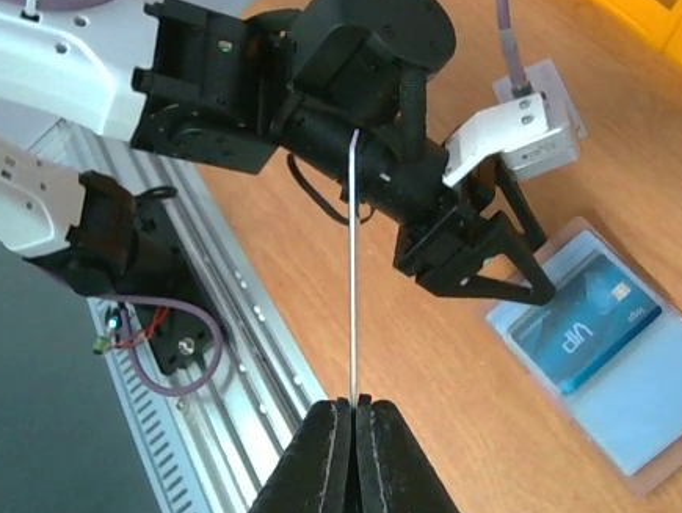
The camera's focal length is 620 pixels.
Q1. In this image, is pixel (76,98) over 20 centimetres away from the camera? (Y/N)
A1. Y

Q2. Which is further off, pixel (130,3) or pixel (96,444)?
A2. pixel (96,444)

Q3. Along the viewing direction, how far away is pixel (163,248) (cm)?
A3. 58.2

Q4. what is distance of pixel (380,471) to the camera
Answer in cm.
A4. 7.1

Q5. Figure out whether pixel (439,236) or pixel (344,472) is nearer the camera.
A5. pixel (344,472)

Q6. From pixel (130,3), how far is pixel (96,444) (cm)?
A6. 42.0

